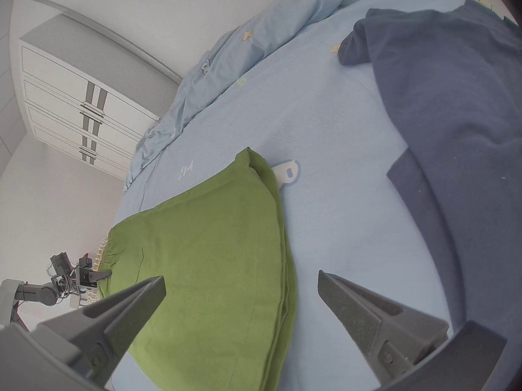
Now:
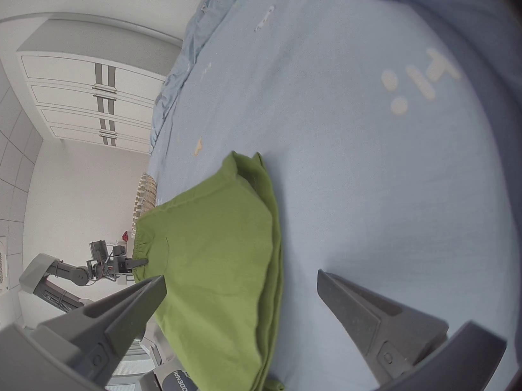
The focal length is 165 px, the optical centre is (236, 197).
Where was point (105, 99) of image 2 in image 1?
[91, 119]
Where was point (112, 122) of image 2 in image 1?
[94, 142]
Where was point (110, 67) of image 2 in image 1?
[102, 90]
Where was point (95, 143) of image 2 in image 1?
[73, 156]
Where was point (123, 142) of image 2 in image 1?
[102, 164]
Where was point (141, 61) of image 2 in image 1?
[134, 93]
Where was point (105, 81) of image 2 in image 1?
[94, 102]
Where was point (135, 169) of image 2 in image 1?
[108, 192]
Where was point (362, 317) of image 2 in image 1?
on the gripper
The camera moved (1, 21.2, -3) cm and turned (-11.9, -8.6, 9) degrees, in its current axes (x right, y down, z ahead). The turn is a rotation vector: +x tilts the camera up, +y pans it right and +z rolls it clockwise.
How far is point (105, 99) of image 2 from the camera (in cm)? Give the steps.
Match in image 1: (91, 119)
Lens distortion: too large to triangulate
Depth: about 120.4 cm
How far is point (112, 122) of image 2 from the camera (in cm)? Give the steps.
Match in image 1: (94, 142)
Lens distortion: too large to triangulate
Depth: about 156.0 cm
